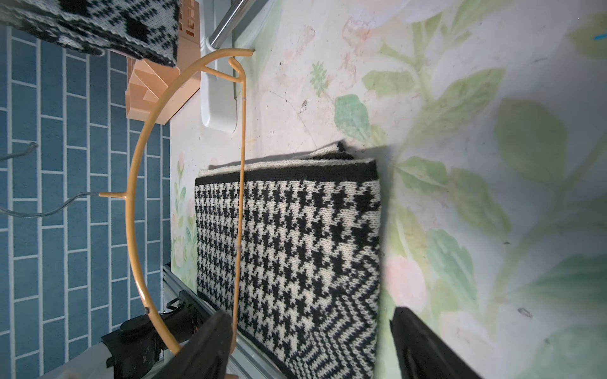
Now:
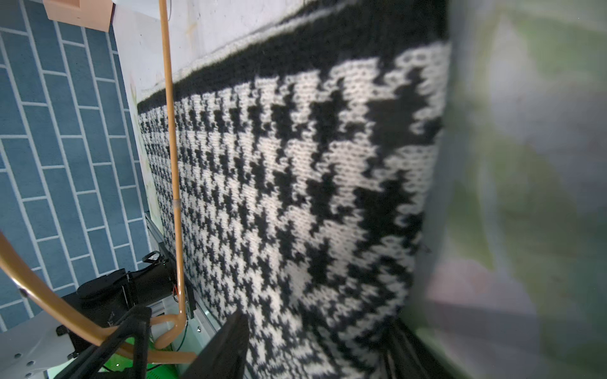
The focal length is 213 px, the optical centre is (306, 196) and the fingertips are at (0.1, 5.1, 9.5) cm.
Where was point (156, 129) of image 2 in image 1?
[215, 196]
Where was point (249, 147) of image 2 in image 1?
[296, 210]
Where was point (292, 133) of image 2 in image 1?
[323, 205]
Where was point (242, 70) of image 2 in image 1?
[295, 175]
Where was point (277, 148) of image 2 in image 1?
[314, 211]
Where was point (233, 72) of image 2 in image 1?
[289, 174]
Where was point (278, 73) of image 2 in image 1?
[316, 180]
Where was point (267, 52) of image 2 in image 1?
[311, 171]
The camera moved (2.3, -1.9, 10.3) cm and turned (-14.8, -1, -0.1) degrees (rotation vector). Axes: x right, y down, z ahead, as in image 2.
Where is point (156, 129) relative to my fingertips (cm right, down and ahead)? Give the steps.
In image 1: (215, 196)
Lens distortion: small
With the camera's turn undone = (215, 196) rotated by (14.8, 1, 0.1) degrees = (216, 140)
Shift in x = 216 - 156 = 60 px
Pixels from centre = 216 - 306 = -90 px
Depth = (focal length × move right - pixels from centre × move ahead) / shift = (213 × 2.3 - (-90) × 10.3) / 60 = (489.9 - (-927)) / 60 = 1416.9 / 60 = 23.6 cm
Right of the camera ≈ -16.6 cm
Down from the camera ≈ -6.9 cm
From the fingertips = (right, down, depth) - fingertips = (-16.6, -6.9, 23.6) - (0.1, 5.1, 9.5) = (-16.7, -12.0, 14.1) cm
Is that point where the fingertips would close? no
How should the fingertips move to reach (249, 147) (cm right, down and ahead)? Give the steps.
In image 1: (296, 210)
Lens distortion: small
With the camera's turn undone = (296, 210) rotated by (14.8, 1, 0.1) degrees = (300, 154)
Shift in x = 300 - 249 = 51 px
Pixels from centre = 300 - 306 = -6 px
Depth = (focal length × move right - pixels from centre × move ahead) / shift = (213 × 2.3 - (-6) × 10.3) / 51 = (489.9 - (-61.8)) / 51 = 551.7 / 51 = 10.8 cm
Right of the camera ≈ -2.9 cm
Down from the camera ≈ -2.3 cm
From the fingertips = (right, down, depth) - fingertips = (-2.9, -2.3, 10.8) - (0.1, 5.1, 9.5) = (-3.0, -7.4, 1.3) cm
Is that point where the fingertips would close? no
